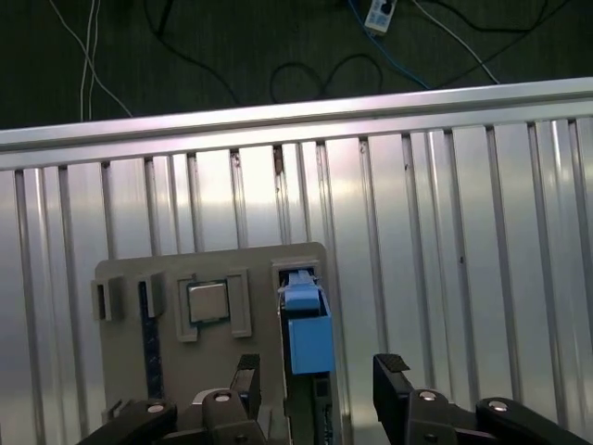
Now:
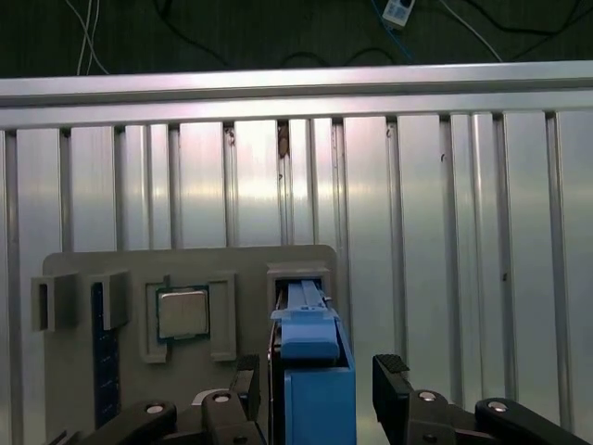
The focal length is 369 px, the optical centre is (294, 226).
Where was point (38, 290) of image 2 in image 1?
[97, 289]
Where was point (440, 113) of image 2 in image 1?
[402, 132]
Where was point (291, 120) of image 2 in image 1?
[283, 145]
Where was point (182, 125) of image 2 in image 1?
[198, 154]
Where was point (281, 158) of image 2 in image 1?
[277, 175]
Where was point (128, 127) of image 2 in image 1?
[155, 158]
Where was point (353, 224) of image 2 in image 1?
[337, 225]
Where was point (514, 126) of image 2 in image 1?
[461, 139]
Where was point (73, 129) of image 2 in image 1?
[111, 162]
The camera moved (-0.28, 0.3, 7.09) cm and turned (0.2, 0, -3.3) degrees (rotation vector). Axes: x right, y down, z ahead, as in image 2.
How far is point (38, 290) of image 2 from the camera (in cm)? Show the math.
Match in image 1: (97, 289)
Lens distortion: small
With the camera's turn undone = (97, 289) rotated by (-0.2, 0, 3.3) degrees = (94, 279)
Disparity in x = 94 - 38 = 56 px
Pixels from centre = 94 - 294 = -200 px
Depth = (focal length * move right - pixels from centre * move ahead) / disparity = (369 * (-0.28) - (-200) * 7.09) / 56 = (-103.32 - (-1418)) / 56 = 1314.68 / 56 = 23.5 cm
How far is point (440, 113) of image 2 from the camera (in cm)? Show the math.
Match in image 1: (402, 132)
Lens distortion: small
With the camera's turn undone = (402, 132) rotated by (-0.2, 0, 3.3) degrees = (407, 140)
Disparity in x = 407 - 440 = -33 px
Pixels from centre = 407 - 294 = 113 px
Depth = (focal length * move right - pixels from centre * move ahead) / disparity = (369 * (-0.28) - 113 * 7.09) / (-33) = (-103.32 - 801.17) / (-33) = -904.49 / (-33) = 27.4 cm
